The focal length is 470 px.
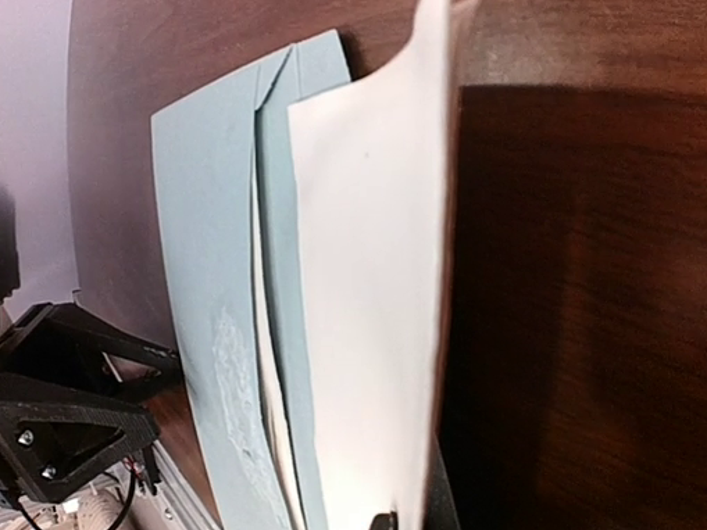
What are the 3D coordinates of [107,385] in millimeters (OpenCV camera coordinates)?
(-133, 63, 224)

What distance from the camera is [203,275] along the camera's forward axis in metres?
0.168

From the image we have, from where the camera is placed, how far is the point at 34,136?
1.396ft

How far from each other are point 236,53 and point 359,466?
0.122m

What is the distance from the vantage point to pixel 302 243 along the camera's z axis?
112mm

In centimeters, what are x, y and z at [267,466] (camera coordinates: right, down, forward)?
(-3.1, 7.1, 15.4)

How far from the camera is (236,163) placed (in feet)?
0.439

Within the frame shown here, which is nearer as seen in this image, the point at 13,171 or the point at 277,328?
the point at 277,328

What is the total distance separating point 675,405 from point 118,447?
203mm

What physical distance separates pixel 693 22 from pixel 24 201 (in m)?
0.571

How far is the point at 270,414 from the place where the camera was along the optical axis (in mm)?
142

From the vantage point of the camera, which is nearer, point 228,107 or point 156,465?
point 228,107

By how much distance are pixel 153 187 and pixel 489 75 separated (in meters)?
0.178

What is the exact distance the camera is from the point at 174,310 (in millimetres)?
205

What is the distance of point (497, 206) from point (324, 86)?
0.164 ft

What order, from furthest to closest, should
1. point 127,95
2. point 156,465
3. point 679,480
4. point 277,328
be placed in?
point 156,465 → point 127,95 → point 277,328 → point 679,480

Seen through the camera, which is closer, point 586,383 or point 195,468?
point 586,383

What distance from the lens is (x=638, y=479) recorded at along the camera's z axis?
6.2 centimetres

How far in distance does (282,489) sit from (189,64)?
6.18 inches

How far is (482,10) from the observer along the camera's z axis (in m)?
0.070

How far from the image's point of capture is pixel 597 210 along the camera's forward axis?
6.3 cm

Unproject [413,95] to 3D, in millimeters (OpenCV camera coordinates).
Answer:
(9, -27, 71)

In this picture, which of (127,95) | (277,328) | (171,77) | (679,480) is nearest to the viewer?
(679,480)
